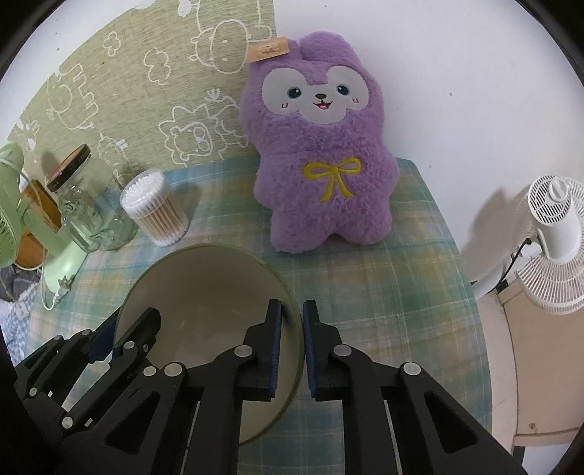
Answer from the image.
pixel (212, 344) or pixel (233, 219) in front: Pixel (212, 344)
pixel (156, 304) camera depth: 14.1 cm
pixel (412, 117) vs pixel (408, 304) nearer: Pixel (408, 304)
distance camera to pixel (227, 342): 16.1 cm
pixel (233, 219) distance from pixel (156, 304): 13.3 cm
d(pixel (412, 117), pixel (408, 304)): 24.5 cm
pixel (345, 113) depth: 14.8 cm
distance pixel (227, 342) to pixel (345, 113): 20.0 cm
